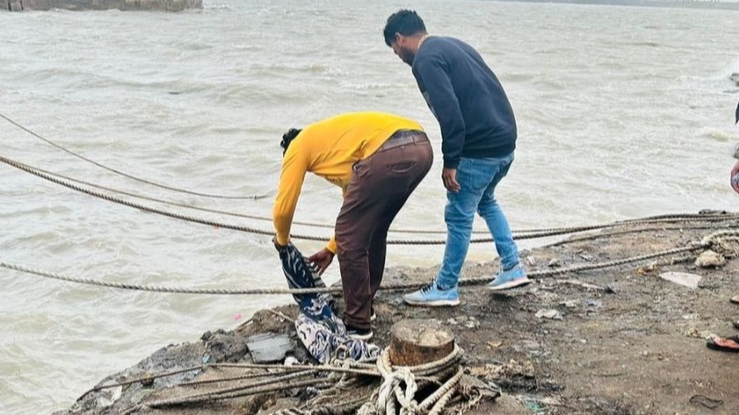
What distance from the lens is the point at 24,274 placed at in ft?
23.4

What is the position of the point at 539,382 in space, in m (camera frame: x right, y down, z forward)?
(0.81, 0.84, 3.56)

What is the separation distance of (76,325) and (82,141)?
7.91m

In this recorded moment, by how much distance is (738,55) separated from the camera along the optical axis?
130 ft

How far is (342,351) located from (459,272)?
1.05m

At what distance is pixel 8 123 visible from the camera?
14161mm

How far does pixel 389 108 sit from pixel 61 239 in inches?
463

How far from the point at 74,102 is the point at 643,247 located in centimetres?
1441

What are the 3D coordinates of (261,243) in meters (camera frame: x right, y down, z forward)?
(-1.21, 0.40, 8.23)

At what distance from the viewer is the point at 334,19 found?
213 feet

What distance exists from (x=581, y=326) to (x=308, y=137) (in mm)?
1990

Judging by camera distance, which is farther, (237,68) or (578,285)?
(237,68)

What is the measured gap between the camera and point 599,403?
3317 millimetres

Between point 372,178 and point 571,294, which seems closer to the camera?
point 372,178

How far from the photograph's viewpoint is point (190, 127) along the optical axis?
14729 millimetres

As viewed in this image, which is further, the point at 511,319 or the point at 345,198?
the point at 511,319

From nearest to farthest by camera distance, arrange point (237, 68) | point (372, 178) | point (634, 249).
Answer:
1. point (372, 178)
2. point (634, 249)
3. point (237, 68)

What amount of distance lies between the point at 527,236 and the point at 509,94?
15249 mm

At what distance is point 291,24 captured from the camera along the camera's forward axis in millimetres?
53760

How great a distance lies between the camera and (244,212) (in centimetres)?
953

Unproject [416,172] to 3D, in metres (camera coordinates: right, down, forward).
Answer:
(0.23, -0.17, 3.68)

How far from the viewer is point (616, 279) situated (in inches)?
208

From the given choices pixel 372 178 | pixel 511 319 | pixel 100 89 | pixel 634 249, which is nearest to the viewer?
pixel 372 178
